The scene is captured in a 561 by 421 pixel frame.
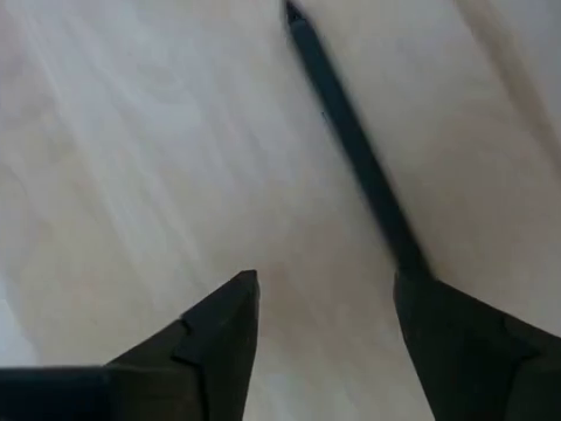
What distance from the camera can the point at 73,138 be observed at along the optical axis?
0.14 m

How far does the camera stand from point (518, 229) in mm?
121

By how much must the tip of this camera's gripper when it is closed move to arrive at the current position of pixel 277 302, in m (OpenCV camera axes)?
(-0.014, 0.011, 0.019)

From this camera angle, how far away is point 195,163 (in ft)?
0.44

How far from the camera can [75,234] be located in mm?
137

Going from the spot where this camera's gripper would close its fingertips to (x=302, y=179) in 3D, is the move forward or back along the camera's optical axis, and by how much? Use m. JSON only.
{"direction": "forward", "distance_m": 0.020}

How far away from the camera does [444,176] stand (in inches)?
4.88

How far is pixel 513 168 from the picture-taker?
0.399ft

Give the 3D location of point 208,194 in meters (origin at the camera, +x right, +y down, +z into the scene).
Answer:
(-0.025, -0.005, 0.133)

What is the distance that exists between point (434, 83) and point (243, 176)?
0.235 feet

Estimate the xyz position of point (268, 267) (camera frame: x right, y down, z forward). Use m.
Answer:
(-0.004, 0.019, 0.129)

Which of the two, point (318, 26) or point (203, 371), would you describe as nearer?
point (203, 371)

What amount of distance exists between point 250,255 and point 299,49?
73mm

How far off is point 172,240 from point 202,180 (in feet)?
0.08

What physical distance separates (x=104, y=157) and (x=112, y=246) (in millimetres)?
32

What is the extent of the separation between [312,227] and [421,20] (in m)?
0.08

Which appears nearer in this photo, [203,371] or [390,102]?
[203,371]

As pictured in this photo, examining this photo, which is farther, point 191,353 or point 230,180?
point 230,180

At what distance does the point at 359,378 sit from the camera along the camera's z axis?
0.12 meters

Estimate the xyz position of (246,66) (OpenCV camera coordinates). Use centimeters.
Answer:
(-1.2, -5.1, 13.3)

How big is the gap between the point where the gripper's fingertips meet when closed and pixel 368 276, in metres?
0.02

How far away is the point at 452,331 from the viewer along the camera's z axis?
0.237ft

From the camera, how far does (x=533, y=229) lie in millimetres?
120

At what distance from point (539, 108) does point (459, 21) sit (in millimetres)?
39

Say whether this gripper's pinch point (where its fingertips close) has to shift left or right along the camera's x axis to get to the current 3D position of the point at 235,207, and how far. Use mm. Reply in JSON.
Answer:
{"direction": "left", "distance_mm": 28}
